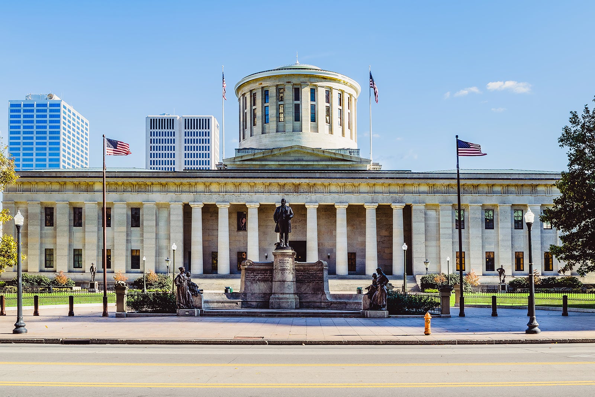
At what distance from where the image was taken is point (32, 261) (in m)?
60.5

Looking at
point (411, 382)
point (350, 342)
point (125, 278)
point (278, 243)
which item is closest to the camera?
point (411, 382)

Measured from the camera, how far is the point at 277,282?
3022 cm

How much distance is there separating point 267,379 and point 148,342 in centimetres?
825

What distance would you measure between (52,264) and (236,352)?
5105 centimetres

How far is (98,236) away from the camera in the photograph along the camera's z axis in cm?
6100

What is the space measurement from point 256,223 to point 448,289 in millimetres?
35625

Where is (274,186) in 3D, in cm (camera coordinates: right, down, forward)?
(-251, -133, 6141)

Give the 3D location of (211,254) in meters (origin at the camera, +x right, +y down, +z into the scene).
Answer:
(-10.02, 6.47, 65.12)

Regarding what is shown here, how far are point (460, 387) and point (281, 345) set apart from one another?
8.60 m

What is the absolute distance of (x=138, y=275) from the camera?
5944cm

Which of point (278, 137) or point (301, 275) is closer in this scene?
point (301, 275)

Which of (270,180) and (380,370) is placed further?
(270,180)

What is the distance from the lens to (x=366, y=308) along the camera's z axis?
92.6 ft

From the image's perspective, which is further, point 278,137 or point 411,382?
point 278,137

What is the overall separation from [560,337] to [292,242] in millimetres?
45721

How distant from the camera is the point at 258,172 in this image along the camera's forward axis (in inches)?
2488

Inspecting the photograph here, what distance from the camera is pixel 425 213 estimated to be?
61750 mm

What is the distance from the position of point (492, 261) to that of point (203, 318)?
4368cm

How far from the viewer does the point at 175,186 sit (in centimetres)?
6125

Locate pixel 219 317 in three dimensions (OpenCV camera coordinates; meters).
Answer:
(-3.86, 5.86, 27.69)

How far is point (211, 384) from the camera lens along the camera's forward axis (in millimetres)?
11734

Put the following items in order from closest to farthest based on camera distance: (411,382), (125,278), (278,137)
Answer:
(411,382)
(125,278)
(278,137)
